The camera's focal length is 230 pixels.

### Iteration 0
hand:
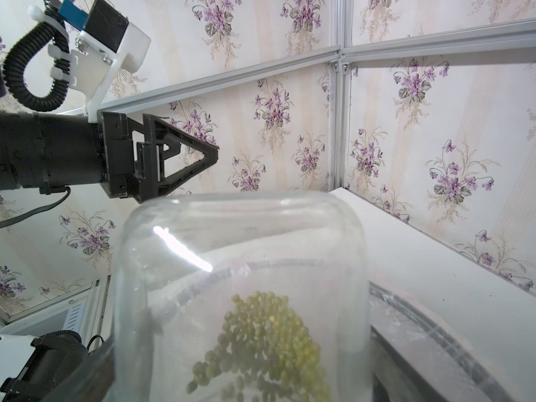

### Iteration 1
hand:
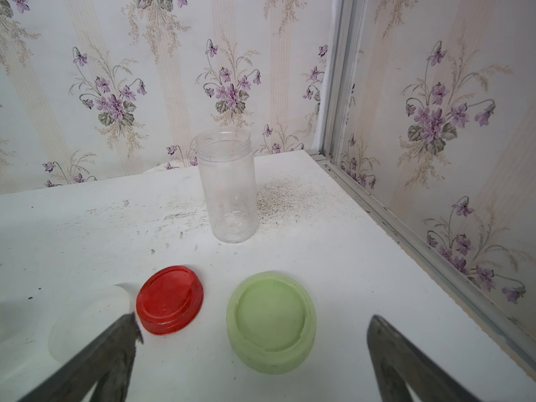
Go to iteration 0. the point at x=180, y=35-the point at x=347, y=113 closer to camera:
point at x=180, y=35
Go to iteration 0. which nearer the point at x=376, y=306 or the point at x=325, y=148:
point at x=376, y=306
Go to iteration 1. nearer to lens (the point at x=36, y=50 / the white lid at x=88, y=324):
white lid at x=88, y=324
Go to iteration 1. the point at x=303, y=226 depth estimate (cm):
31.5
